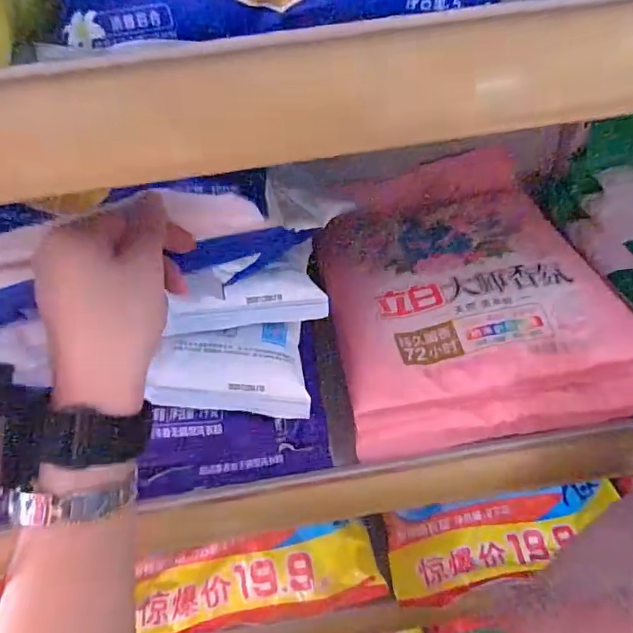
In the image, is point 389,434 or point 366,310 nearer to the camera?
point 389,434

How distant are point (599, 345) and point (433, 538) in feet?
1.04

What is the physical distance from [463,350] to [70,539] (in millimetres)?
291

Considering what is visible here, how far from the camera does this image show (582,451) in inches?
14.15

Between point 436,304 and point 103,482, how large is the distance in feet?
0.95

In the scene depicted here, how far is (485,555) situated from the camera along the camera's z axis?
555 mm

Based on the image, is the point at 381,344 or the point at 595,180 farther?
the point at 595,180

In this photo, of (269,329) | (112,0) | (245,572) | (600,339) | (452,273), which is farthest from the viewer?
(245,572)

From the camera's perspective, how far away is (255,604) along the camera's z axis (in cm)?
51.4

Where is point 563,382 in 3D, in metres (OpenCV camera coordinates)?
(0.193, 0.051, 0.380)

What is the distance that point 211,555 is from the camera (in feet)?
1.80

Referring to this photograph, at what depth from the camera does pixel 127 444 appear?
0.25 metres

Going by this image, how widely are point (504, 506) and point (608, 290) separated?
0.29 metres

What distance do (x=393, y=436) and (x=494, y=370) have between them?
9.5cm

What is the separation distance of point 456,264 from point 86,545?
35.3 cm

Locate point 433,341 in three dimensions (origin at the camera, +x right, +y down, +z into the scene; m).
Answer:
(0.096, 0.020, 0.404)

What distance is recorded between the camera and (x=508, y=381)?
0.38 meters

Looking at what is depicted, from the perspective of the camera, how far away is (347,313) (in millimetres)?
422

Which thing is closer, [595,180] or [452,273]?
[452,273]

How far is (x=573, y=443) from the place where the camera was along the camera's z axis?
36.0 cm

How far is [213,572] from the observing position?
525 mm

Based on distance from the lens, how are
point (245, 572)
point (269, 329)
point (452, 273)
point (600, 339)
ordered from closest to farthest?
point (269, 329) → point (600, 339) → point (452, 273) → point (245, 572)

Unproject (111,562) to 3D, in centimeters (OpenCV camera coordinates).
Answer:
(-10.5, 12.6, 26.0)
